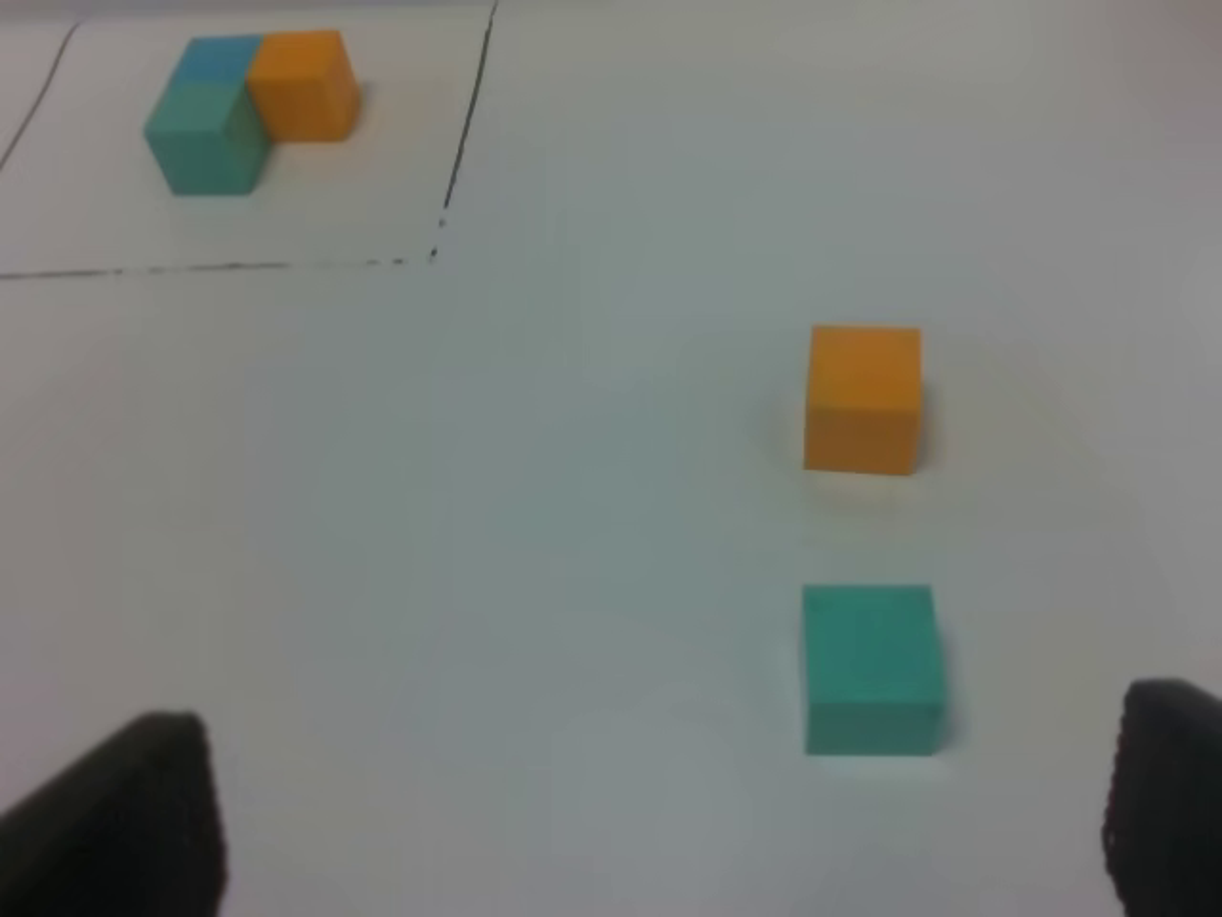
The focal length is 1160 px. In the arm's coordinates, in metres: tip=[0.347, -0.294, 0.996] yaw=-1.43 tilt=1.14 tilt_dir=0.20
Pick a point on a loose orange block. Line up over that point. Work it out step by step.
Loose orange block: at (863, 396)
Going straight down, the gripper lands: below the picture
Gap right in the picture ~ 0.073 m
Gap up in the picture ~ 0.235 m
Picture right, in the arm's axes = (cos(yaw), sin(yaw)) = (cos(-1.43), sin(-1.43)) = (0.140, -0.990)
Picture up, in the arm's axes = (-sin(yaw), cos(yaw)) = (0.990, 0.140)
Move = gap right * picture right + gap up * picture up = 0.073 * (0.140, -0.990) + 0.235 * (0.990, 0.140) = (0.243, -0.039) m
New position = tip + move = (0.347, -0.294) + (0.243, -0.039) = (0.590, -0.333) m
Distance to move = sqrt(0.243**2 + (-0.039)**2) = 0.246 m
Lined up to begin with (within 0.02 m)? 0.246 >= 0.02, so no
